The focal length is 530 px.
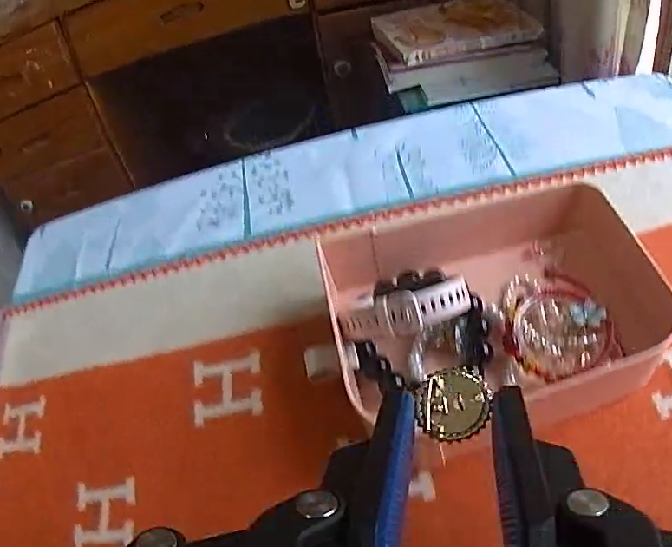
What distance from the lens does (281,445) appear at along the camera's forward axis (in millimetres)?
285

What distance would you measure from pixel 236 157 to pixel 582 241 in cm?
103.3

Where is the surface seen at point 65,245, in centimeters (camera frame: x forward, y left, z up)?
(44.9, 25.4, 2.3)

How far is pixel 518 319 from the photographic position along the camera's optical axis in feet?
0.94

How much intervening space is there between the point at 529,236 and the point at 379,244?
10.1 cm

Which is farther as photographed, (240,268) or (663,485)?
(240,268)

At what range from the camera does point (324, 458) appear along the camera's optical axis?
0.28m

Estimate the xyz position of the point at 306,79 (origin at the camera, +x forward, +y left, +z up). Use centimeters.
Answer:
(123.6, 8.5, 46.5)

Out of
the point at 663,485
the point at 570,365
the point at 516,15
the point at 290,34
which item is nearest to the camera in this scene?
the point at 663,485

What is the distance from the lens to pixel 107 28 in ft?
2.95

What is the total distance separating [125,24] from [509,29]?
71.5 cm

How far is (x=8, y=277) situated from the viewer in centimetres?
121.6

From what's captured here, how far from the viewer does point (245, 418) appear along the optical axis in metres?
0.30

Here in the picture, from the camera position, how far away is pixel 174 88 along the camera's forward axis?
120.2cm

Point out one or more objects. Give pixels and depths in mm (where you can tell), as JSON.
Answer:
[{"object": "round gold brooch", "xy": [453, 401], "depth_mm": 122}, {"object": "wooden desk", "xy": [192, 15], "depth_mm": 913}, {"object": "pink box", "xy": [651, 284], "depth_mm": 252}, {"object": "orange H-patterned blanket", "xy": [216, 470], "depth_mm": 284}, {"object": "white band", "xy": [421, 306]}, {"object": "pale blue cloth", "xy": [313, 180], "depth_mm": 427}]

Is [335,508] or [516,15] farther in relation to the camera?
[516,15]

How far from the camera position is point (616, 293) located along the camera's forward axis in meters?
0.29

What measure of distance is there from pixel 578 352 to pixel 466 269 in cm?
9.4
